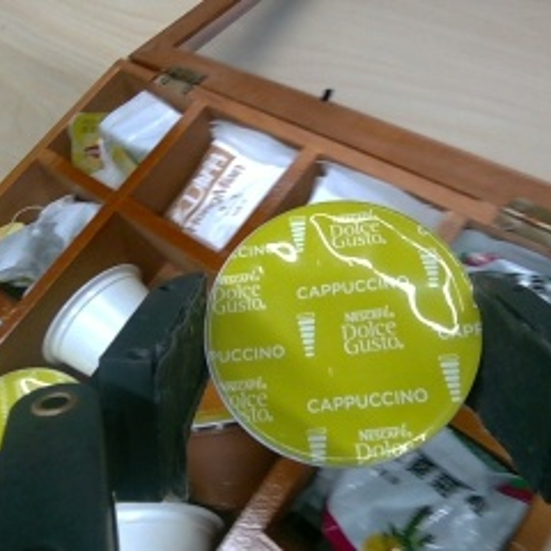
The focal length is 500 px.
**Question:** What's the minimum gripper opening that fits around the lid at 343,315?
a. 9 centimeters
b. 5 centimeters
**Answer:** b.

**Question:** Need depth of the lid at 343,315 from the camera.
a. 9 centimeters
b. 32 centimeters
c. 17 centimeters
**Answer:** a.

